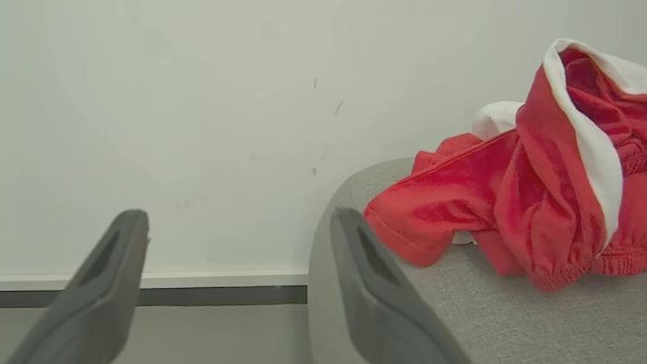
The spot at pixel x=575, y=286 is at a depth of 32.4 centimetres.
Along the camera's viewing axis, the spot at pixel x=202, y=200 is 68.6 centimetres out.
The depth at the spot at pixel x=304, y=227 is 72.1 centimetres.
